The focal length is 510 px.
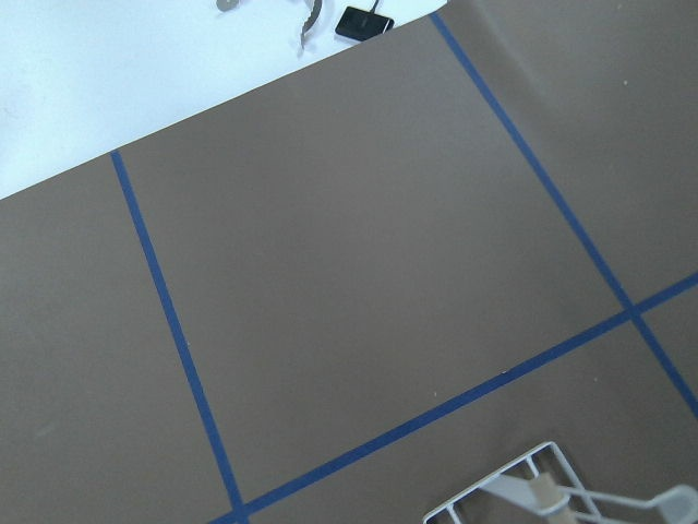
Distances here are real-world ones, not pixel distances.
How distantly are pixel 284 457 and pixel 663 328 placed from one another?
14.73 inches

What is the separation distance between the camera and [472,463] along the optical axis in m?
0.45

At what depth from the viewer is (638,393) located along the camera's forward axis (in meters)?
0.46

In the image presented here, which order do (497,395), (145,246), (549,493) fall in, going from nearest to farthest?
1. (549,493)
2. (497,395)
3. (145,246)

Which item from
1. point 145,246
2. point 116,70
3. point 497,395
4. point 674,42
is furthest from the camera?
point 116,70

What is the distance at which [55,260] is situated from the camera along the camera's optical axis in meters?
0.53

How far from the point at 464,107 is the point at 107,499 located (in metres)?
0.53

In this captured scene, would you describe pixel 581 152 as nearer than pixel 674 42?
Yes

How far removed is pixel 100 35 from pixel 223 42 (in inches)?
7.38

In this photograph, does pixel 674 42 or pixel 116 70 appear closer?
pixel 674 42

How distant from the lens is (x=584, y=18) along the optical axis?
23.20 inches

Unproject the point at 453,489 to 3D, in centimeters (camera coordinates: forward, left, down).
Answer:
(44.2, -9.1, 19.7)

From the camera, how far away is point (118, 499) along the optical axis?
45.4 centimetres

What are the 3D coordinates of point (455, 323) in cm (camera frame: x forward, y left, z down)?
(48.8, -10.2, 5.7)

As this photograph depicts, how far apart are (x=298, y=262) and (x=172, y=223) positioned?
0.14 m

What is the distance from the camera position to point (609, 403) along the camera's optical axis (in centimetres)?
45.8

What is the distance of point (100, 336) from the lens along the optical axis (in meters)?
0.50

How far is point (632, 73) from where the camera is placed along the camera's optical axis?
1.848ft

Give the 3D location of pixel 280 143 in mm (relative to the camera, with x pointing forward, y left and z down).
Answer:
(561, 76, -134)

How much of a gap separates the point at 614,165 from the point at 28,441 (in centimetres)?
64.3

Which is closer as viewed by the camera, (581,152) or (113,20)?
(581,152)

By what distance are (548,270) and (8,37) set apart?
831 millimetres

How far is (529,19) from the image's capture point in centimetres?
59.3
